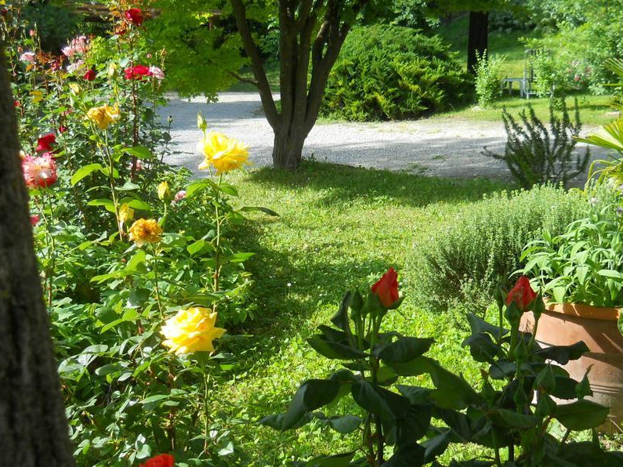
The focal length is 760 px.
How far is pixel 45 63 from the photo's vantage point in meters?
5.43

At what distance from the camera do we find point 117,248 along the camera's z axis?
11.7 ft

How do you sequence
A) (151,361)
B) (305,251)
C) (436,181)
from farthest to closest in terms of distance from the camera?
1. (436,181)
2. (305,251)
3. (151,361)

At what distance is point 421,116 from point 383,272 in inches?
468

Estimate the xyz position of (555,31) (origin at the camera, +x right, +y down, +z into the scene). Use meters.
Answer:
(6.58, -5.43, 20.16)

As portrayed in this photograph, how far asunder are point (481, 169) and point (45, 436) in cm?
994

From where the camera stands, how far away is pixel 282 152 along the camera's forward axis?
10165 mm

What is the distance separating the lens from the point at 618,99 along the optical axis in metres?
4.75

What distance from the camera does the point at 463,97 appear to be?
56.8ft

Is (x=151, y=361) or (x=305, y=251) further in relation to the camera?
(x=305, y=251)

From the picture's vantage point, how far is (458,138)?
1352cm

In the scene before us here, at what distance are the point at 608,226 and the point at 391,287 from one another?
2.11m

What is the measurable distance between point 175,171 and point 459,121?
1038cm

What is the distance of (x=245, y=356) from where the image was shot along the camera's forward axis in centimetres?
421

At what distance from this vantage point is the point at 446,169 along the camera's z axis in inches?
416

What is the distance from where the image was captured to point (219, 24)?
53.6 feet

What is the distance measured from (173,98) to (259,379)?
21.6 metres

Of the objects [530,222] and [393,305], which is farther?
[530,222]

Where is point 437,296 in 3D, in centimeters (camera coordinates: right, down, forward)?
(75, 37, 449)

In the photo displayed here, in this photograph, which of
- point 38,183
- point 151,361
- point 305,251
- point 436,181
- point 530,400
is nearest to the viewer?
point 530,400

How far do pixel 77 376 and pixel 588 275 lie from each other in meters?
1.90

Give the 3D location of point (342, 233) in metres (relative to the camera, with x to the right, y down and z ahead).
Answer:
(0.27, 0.00, 6.71)
